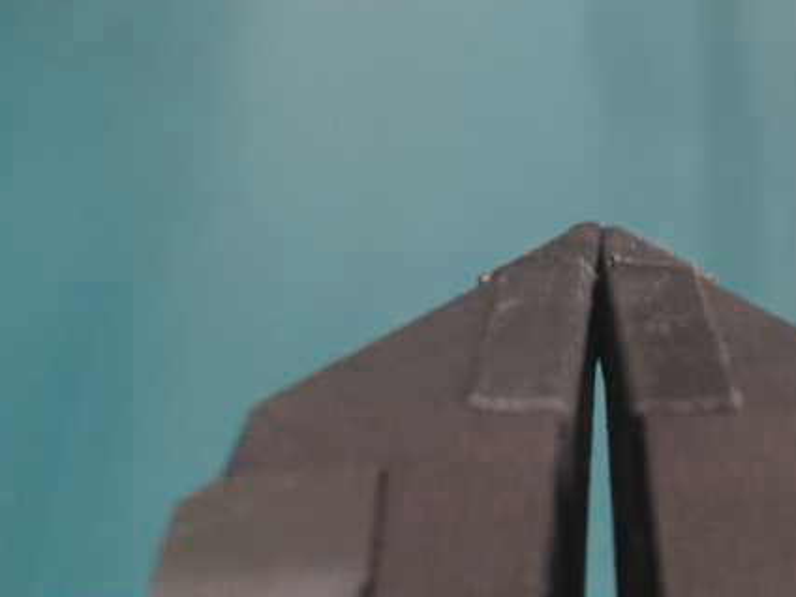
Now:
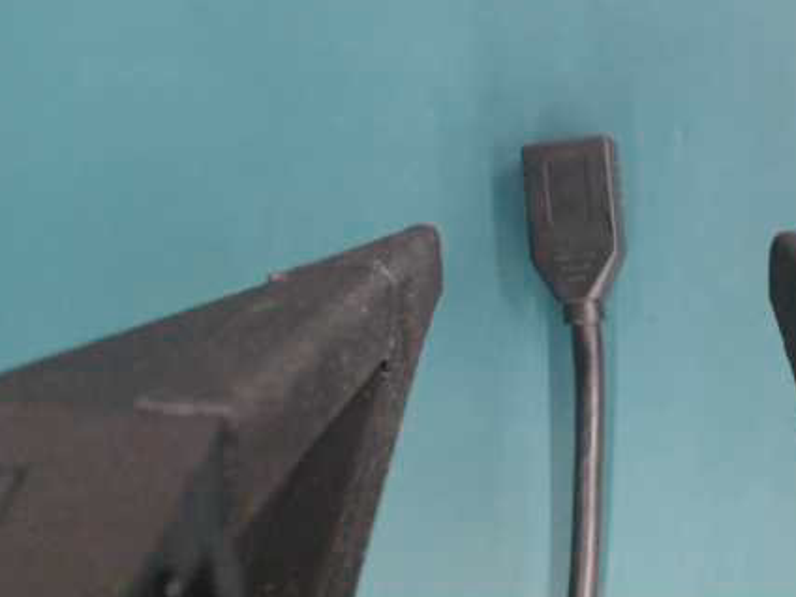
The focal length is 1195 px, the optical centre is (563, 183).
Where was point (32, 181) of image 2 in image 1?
[153, 482]
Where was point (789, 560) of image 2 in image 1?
out of view
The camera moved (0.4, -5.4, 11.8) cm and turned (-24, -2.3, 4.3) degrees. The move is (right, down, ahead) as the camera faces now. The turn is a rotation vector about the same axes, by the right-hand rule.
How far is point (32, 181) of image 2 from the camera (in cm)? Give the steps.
Same point in image 1: (153, 482)
Lens distortion: small
Corrected for the turn = (153, 482) rotated by (24, 2.3, -4.3) degrees = (218, 1)
Shift in x = 218 - 32 = 186 px
Pixels from centre = 218 - 563 = -345 px
Depth = (focal length × move right - pixels from centre × move ahead) / shift = (1195 × 0.4 - (-345) × 11.8) / 186 = (478 - (-4071)) / 186 = 4549 / 186 = 24.5 cm
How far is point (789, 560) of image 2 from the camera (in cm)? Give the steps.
Same point in image 1: out of view, so can't triangulate
Depth ≈ 22.4 cm
